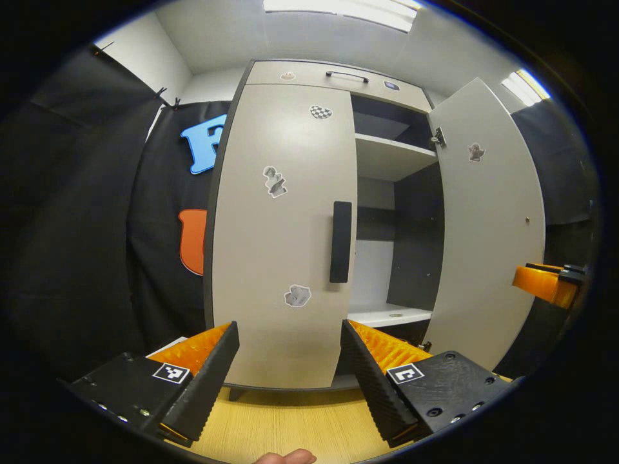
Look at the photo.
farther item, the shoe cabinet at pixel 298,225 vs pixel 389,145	pixel 389,145
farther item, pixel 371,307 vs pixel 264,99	pixel 371,307
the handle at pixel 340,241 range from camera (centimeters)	32.1
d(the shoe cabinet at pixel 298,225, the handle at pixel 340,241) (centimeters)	7.7
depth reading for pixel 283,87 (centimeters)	35.9
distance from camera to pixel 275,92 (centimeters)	35.4
